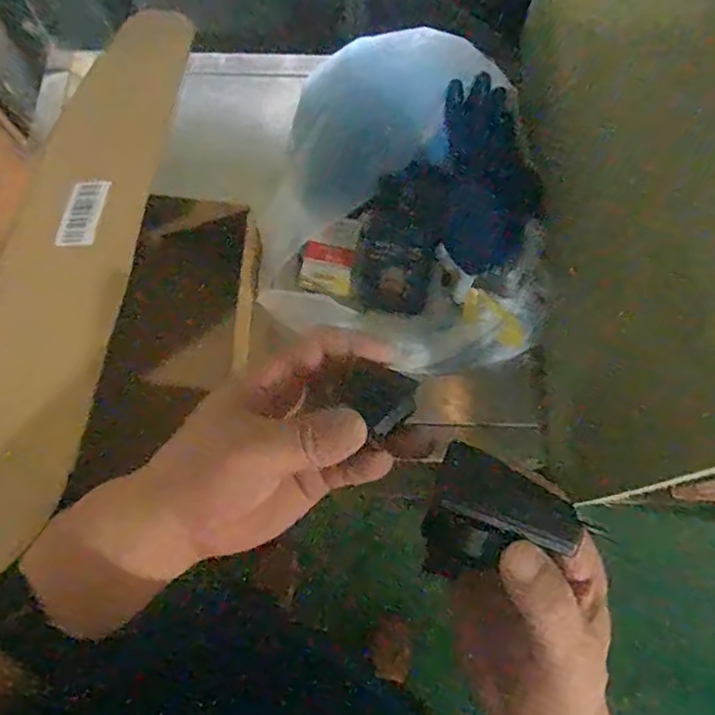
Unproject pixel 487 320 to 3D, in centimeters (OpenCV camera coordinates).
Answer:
(14.8, -4.2, 63.5)

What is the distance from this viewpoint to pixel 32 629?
0.951 feet

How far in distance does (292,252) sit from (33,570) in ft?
1.407

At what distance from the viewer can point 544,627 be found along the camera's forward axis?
254 millimetres

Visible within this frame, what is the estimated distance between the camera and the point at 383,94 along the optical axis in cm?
63.9

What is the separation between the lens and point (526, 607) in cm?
25.6

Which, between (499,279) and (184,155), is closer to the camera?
(499,279)

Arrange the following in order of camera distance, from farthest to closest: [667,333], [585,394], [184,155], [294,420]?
1. [184,155]
2. [585,394]
3. [667,333]
4. [294,420]

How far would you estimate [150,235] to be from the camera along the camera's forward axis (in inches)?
22.96

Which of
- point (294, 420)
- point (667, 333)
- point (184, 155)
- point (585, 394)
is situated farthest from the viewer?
point (184, 155)

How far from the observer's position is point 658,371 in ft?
1.831

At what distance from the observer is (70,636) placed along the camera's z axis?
29.6 centimetres

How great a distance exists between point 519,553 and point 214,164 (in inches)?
26.12

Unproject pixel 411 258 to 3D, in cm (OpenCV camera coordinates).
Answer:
(6.3, -11.5, 64.7)

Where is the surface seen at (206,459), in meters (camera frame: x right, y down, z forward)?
(-0.078, 0.052, 0.285)

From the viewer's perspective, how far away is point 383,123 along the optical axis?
2.104 feet

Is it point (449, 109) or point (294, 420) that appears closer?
point (294, 420)

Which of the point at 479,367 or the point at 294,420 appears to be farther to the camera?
the point at 479,367

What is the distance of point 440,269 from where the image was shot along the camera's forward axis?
644mm

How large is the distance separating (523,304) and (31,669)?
0.535 m

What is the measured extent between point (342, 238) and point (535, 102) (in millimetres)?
261

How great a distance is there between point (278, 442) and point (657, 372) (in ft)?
1.447

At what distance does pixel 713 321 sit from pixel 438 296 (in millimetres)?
272
